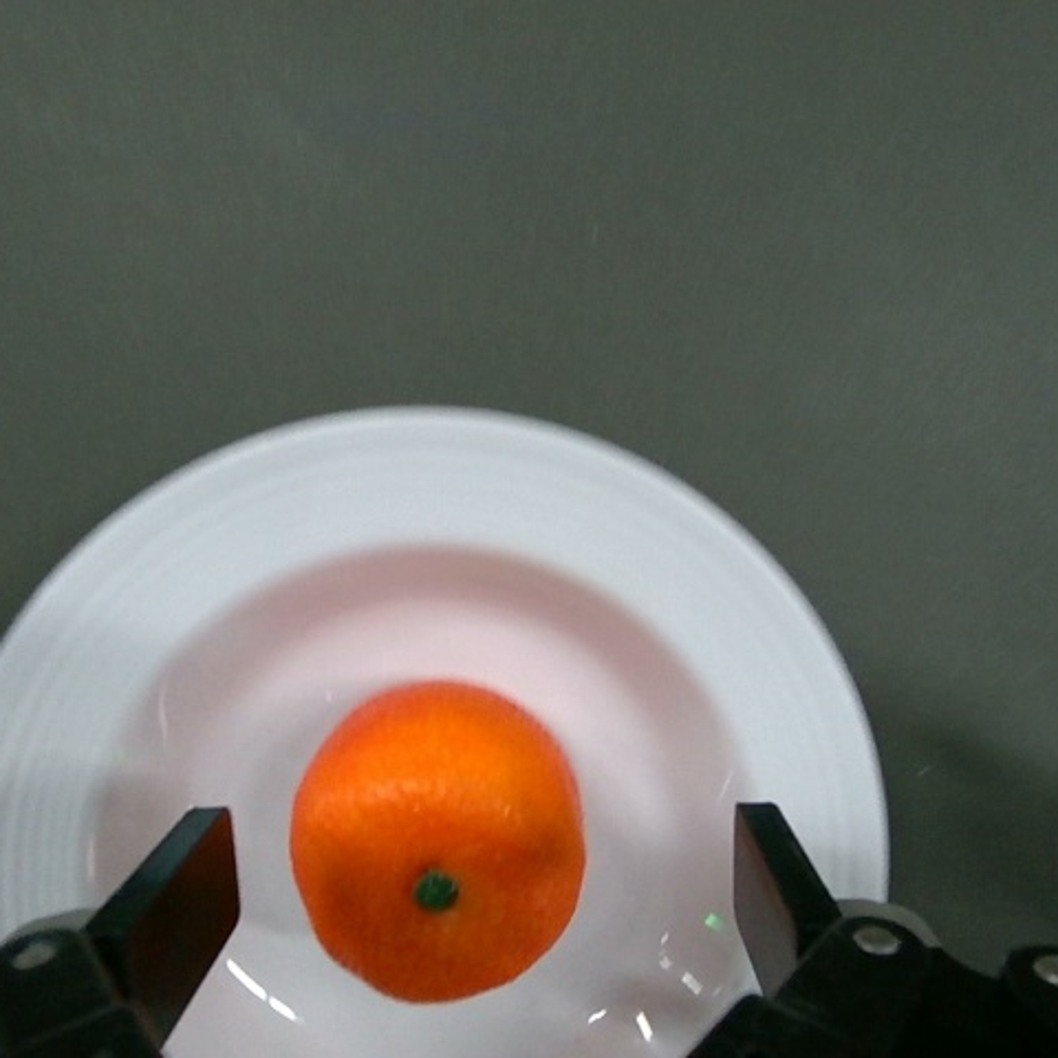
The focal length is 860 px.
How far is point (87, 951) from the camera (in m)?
0.106
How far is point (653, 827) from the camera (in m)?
0.218
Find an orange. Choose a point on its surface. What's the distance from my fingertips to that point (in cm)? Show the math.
Where the fingertips would meet: pixel (488, 861), depth ≈ 16.4 cm
Orange: pixel (435, 843), depth ≈ 17.2 cm
Ahead = object depth - fingertip depth = 17.2 - 16.4 = 0.8 cm
Right of the fingertips ≈ -1.1 cm
Down from the fingertips ≈ -0.1 cm
Straight-line distance = √(ahead² + right² + down²) = √(0.8² + (-1.1)² + (-0.1)²) = 1.4 cm
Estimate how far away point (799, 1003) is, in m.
0.088
